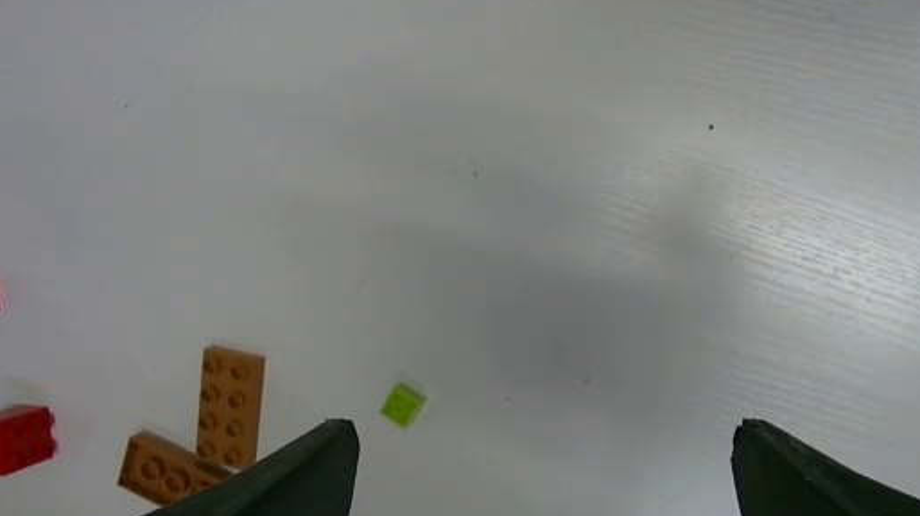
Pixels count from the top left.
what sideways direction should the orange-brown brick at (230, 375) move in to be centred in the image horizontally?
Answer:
right
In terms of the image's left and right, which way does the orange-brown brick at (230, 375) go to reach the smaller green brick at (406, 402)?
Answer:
right
